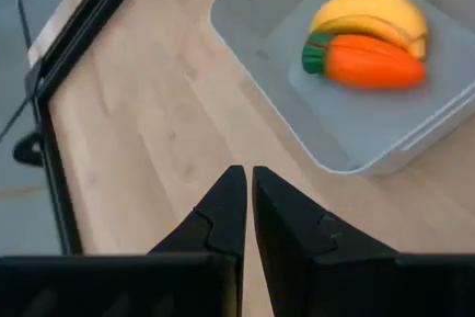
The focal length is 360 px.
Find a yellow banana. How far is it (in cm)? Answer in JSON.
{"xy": [374, 13], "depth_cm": 25.3}
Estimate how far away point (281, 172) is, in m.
0.31
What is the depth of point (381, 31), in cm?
25.2
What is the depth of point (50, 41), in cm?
62.2
